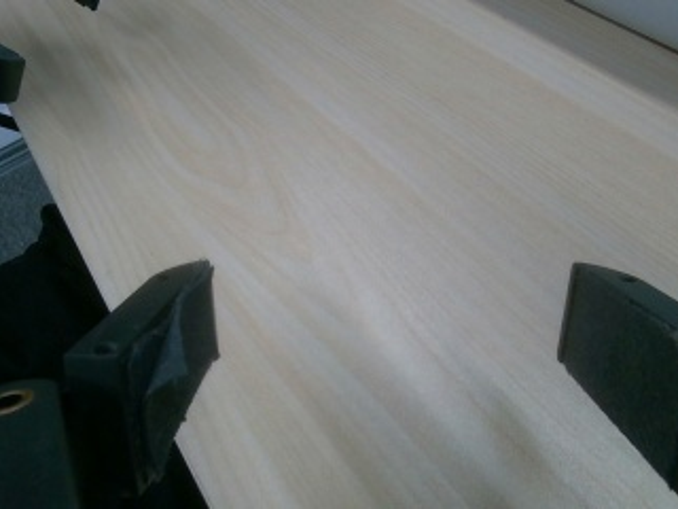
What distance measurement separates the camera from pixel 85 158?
0.653ft

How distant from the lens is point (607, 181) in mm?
164

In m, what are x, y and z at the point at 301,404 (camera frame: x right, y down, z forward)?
(-0.011, 0.043, 0.133)

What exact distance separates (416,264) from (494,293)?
0.027 m

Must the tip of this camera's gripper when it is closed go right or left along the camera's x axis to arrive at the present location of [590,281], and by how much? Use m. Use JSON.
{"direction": "right", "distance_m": 0.037}

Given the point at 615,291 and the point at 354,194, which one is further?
the point at 354,194

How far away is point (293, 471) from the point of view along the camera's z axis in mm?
123

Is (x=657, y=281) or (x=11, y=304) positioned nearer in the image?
(x=657, y=281)

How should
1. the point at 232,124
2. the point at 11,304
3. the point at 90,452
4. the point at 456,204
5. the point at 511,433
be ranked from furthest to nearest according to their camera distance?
the point at 11,304 > the point at 232,124 > the point at 456,204 > the point at 511,433 > the point at 90,452

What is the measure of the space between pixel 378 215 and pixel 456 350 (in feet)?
0.185

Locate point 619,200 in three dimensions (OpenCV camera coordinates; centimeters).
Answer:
(9.8, -1.9, 15.9)

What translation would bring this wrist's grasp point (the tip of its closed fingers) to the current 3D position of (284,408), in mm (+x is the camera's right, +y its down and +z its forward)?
(-26, 38, 21)

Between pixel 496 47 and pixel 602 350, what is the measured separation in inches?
6.79

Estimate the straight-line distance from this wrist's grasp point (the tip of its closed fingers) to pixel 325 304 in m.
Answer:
0.041

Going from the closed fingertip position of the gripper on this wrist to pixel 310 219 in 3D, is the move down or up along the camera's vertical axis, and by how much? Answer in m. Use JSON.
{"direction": "up", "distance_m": 0.019}

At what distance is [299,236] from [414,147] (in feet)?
0.195

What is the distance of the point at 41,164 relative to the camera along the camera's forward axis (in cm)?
20.0

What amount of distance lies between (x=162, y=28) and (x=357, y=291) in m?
0.193

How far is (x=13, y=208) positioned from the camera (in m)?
1.084

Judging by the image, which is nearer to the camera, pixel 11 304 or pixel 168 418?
pixel 168 418

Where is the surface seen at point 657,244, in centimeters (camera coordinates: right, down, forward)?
(10.4, -0.3, 14.8)

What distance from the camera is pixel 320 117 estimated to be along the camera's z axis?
0.197 meters

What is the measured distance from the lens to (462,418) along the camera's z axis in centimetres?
12.6

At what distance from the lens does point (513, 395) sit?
128mm

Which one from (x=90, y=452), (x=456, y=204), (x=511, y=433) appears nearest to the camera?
(x=90, y=452)

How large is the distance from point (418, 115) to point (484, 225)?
2.40 inches

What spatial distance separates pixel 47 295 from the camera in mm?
252
